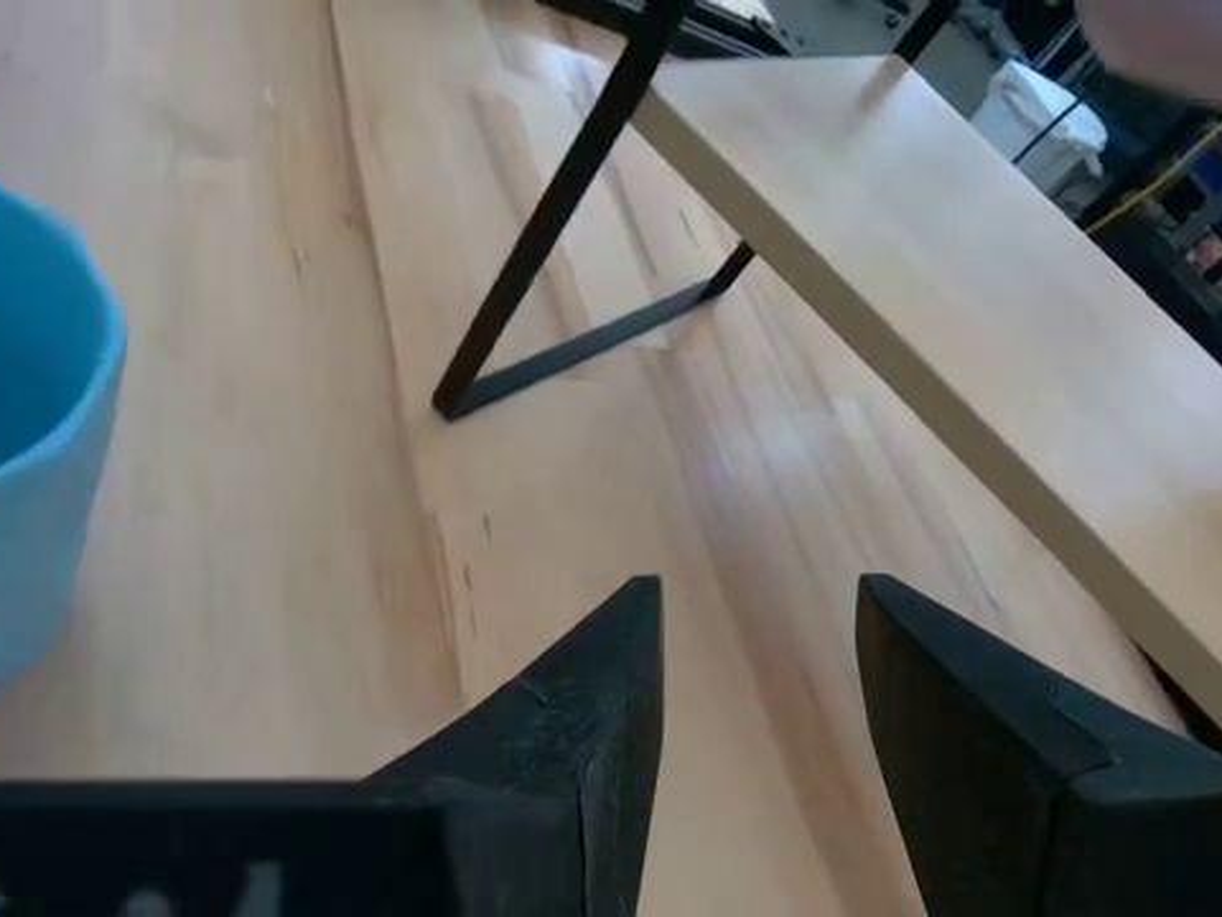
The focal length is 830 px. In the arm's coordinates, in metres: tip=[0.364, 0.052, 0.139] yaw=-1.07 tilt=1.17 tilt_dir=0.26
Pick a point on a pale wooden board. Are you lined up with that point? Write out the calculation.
Pale wooden board: pixel (1062, 385)
Where the gripper would land, going straight down: (438, 899)
Error right in the image: about 0.118 m
Error up in the image: about 0.118 m
Image right, in the arm's axes = (cos(yaw), sin(yaw)) = (cos(-1.07), sin(-1.07)) = (0.480, -0.877)
Image up, in the arm's axes = (-sin(yaw), cos(yaw)) = (0.877, 0.480)
Move = error right * image right + error up * image up = 0.118 * (0.480, -0.877) + 0.118 * (0.877, 0.480) = (0.160, -0.047) m
New position = tip + move = (0.364, 0.052) + (0.160, -0.047) = (0.524, 0.005) m
Distance to move = sqrt(0.160^2 + (-0.047)^2) = 0.167 m
Lined up (within 0.02 m)? 0.167 >= 0.02, so no
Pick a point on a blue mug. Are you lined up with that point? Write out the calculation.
Blue mug: pixel (3, 329)
Where the gripper would land, going straight down: (438, 899)
Error right in the image: about -0.130 m
Error up in the image: about 0.078 m
Image right, in the arm's axes = (cos(yaw), sin(yaw)) = (cos(-1.07), sin(-1.07)) = (0.480, -0.877)
Image up, in the arm's axes = (-sin(yaw), cos(yaw)) = (0.877, 0.480)
Move = error right * image right + error up * image up = -0.130 * (0.480, -0.877) + 0.078 * (0.877, 0.480) = (0.006, 0.151) m
New position = tip + move = (0.364, 0.052) + (0.006, 0.151) = (0.370, 0.203) m
Distance to move = sqrt(0.006^2 + 0.151^2) = 0.151 m
Lined up (within 0.02 m)? 0.151 >= 0.02, so no
